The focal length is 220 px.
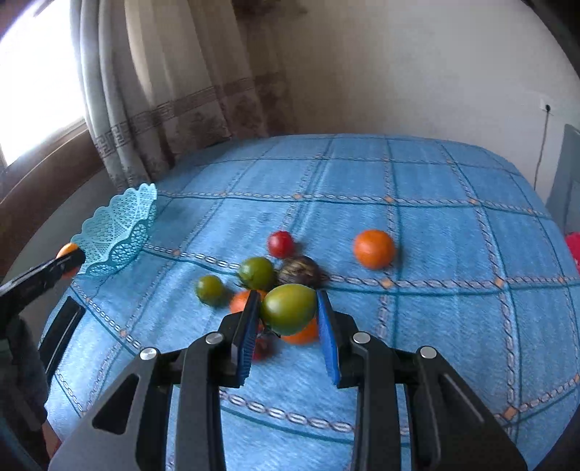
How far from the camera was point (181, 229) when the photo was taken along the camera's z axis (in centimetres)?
31.0

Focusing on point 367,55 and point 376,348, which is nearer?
point 376,348

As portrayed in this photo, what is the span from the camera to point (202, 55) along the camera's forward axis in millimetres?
463

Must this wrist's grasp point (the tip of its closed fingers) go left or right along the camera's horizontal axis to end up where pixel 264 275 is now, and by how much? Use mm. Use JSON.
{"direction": "left", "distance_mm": 22}

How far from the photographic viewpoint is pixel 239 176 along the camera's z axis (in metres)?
0.383

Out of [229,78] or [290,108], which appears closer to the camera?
[229,78]

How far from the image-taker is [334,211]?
278mm

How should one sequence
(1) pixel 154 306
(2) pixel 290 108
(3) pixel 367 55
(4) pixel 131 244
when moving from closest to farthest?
1. (1) pixel 154 306
2. (4) pixel 131 244
3. (3) pixel 367 55
4. (2) pixel 290 108

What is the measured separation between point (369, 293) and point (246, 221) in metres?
0.182

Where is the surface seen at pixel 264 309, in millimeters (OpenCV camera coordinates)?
(-12, 35, 109)

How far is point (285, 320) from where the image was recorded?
104mm

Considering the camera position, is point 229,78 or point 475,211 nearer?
point 475,211

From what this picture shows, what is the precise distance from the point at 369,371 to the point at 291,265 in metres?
0.143

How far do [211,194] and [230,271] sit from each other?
0.608ft

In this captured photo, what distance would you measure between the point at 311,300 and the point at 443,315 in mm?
131

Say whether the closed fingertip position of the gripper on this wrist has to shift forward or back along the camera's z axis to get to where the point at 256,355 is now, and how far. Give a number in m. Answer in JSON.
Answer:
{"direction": "forward", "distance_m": 0.032}

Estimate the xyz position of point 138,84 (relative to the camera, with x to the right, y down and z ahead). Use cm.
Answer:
(-34.5, -35.6, 33.4)

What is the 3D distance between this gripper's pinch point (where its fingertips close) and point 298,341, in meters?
0.049

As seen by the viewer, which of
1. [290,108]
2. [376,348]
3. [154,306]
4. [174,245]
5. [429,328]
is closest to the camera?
[376,348]

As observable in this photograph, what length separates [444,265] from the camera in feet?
0.595

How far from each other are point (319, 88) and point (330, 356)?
1171 millimetres

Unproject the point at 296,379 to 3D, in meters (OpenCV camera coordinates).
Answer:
(0.006, 0.106, 0.145)

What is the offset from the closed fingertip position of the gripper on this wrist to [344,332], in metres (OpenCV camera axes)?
(0.021, 0.001, -0.048)

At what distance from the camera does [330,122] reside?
1.030 m

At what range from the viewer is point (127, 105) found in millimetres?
329

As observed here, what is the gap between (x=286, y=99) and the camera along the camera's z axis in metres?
0.993

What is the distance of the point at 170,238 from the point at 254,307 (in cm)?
25.6
